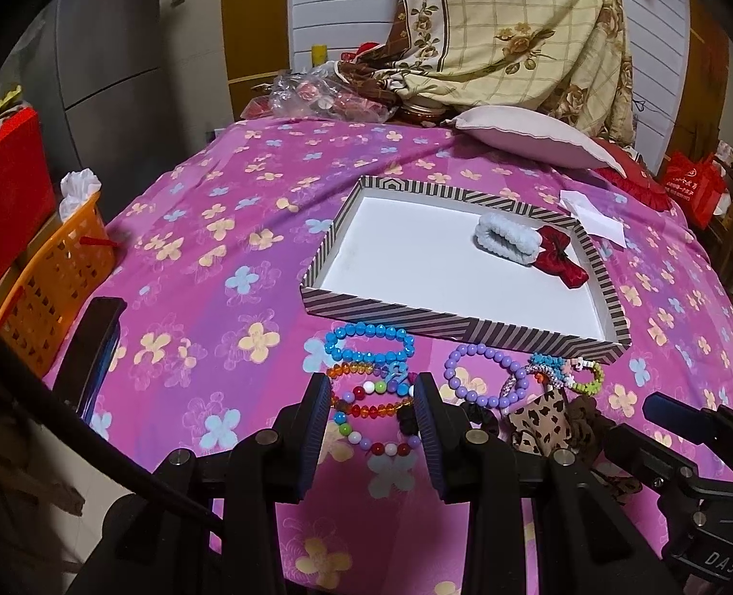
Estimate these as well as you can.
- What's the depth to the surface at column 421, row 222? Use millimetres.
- 379 millimetres
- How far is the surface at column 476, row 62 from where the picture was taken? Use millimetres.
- 718 millimetres
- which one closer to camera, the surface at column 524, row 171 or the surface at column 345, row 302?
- The surface at column 345, row 302
